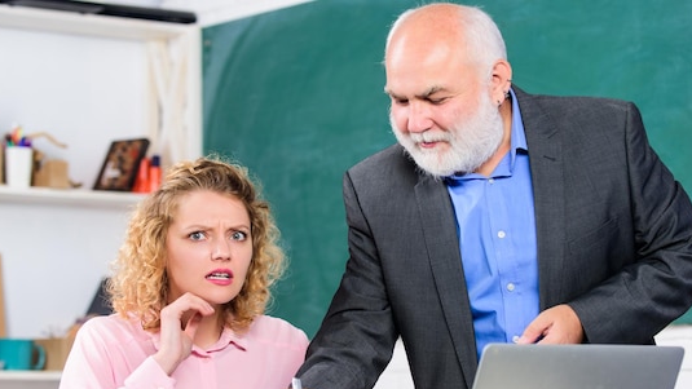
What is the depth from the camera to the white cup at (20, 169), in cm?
444.9
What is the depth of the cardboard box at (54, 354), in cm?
445.3
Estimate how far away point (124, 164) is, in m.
4.660
